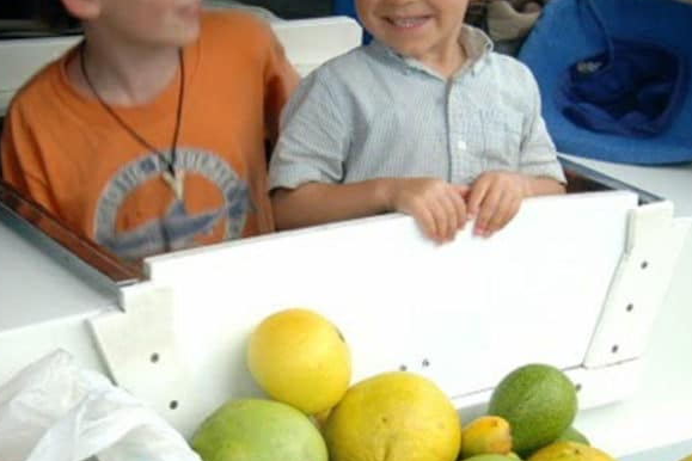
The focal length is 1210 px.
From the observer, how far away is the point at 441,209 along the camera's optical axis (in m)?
1.23

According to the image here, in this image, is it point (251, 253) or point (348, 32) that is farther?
point (348, 32)

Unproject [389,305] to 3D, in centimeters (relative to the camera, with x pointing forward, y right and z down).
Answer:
(125, 4, 8)

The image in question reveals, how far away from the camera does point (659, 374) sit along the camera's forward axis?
5.05 feet

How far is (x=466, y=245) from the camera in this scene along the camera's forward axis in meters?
1.27

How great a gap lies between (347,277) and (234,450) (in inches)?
9.9

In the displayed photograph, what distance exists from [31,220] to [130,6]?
301 mm

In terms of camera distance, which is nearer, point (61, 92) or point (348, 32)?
point (61, 92)

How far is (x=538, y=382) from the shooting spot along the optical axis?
47.0 inches

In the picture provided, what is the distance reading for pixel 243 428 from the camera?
1.05 metres

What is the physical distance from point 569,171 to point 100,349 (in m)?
0.70

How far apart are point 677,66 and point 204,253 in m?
0.95

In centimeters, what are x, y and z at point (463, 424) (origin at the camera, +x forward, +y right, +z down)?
(132, 13, 21)

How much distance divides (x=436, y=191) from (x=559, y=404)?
9.7 inches

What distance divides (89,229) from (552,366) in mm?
563

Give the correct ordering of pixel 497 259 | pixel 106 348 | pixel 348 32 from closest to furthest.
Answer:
pixel 106 348 → pixel 497 259 → pixel 348 32

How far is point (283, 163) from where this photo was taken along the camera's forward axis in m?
1.38

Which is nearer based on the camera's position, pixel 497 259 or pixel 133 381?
pixel 133 381

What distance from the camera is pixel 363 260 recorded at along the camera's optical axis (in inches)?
47.9

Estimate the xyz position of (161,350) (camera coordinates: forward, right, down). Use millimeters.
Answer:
(1109, -171, 111)

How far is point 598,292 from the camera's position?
1396 millimetres

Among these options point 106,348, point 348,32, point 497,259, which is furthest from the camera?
point 348,32

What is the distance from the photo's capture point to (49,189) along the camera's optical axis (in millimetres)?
1415
